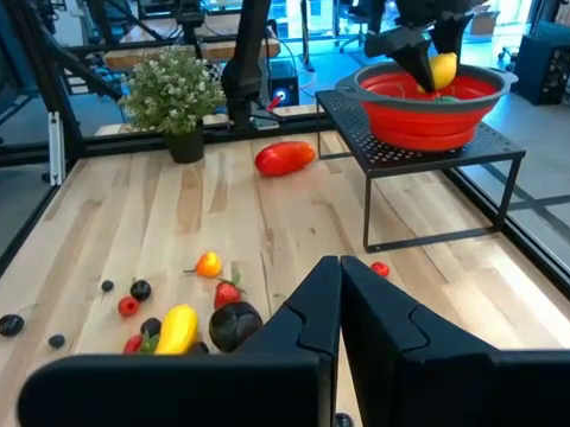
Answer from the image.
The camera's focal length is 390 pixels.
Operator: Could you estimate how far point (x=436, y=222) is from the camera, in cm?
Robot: 58.8 cm
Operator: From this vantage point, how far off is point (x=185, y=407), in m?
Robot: 0.037 m
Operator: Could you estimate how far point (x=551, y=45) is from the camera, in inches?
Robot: 104.3 in
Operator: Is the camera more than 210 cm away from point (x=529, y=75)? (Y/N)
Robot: Y
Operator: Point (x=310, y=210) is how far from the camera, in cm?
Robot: 64.2 cm
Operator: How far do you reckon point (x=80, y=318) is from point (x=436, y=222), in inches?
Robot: 20.0 in
